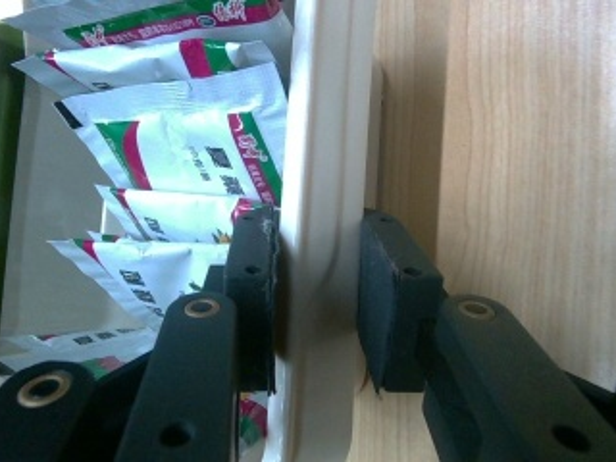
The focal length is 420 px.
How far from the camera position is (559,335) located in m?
0.095

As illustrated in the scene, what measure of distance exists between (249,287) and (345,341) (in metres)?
0.030

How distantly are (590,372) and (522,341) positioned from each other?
0.038 m

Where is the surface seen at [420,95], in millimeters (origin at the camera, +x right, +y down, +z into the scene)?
(36, -43, 136)

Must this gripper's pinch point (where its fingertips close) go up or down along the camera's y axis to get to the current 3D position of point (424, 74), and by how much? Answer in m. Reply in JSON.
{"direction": "up", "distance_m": 0.056}

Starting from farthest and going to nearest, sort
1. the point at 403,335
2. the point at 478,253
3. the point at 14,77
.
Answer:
the point at 14,77 → the point at 478,253 → the point at 403,335

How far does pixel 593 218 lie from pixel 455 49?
0.063 m

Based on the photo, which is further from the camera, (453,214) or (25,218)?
(25,218)

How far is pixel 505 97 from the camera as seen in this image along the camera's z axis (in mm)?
111

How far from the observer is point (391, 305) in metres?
0.076

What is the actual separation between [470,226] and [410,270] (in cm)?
4.8

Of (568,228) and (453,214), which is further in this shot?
(453,214)

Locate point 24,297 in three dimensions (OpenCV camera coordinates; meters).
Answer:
(-0.125, 0.029, 0.173)

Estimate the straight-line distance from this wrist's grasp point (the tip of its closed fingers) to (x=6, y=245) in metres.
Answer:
0.142

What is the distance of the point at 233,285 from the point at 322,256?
0.075 ft

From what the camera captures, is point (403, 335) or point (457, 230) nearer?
point (403, 335)

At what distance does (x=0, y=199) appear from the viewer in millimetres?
164

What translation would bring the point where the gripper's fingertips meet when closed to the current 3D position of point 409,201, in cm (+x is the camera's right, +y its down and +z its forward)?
(3.1, -1.6, 2.4)

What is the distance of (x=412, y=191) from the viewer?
13.5 centimetres

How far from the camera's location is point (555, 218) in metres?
0.098

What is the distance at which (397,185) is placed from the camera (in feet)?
0.465

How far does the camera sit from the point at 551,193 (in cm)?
9.9

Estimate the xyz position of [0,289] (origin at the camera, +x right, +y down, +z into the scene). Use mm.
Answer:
(-131, 25, 166)

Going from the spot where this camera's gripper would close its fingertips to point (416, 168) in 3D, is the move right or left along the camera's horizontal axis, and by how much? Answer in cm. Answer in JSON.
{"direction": "right", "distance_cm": 3.3}

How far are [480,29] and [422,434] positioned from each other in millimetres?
111

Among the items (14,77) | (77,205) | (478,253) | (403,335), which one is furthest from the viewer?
(77,205)

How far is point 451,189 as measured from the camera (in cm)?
12.3
